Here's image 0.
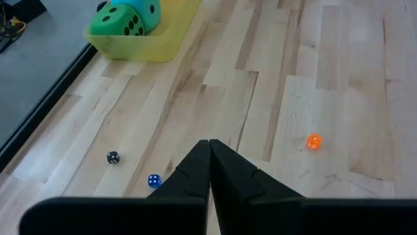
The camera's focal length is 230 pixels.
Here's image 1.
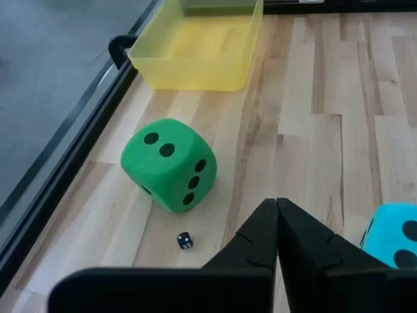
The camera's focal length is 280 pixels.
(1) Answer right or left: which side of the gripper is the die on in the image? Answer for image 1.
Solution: Right.
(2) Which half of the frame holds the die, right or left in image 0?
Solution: Left.
